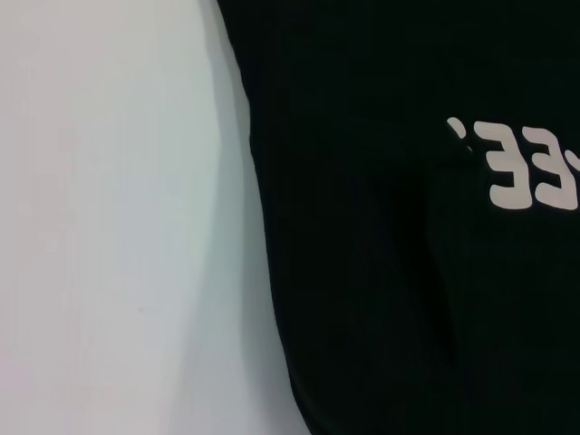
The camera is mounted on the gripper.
Is the distance from the camera to the lettering at pixel (520, 165) greater than the distance to the surface at (343, 209)?
Yep.
Is the distance from the camera to the surface at (497, 256) greater than the distance to the surface at (241, 260)?
Yep.
Is the distance from the camera to the surface at (578, 117) greater than the distance to the surface at (285, 112)?
Yep.
Is the distance from the camera to the surface at (49, 314) greater than the distance to the surface at (309, 42)?
Nope.
How far is the lettering at pixel (520, 165) located from the surface at (578, 117), in centimeters?
8.3 centimeters.
what's the real distance the surface at (309, 42) to the surface at (285, 112)
[centimeters]
4.7 centimeters.
Distance from the surface at (343, 209) to the surface at (241, 260), in centimeters?
5.2 centimeters.
Give me the direct distance from the surface at (49, 314) to the surface at (497, 256). [centimeters]
21.1 centimeters.
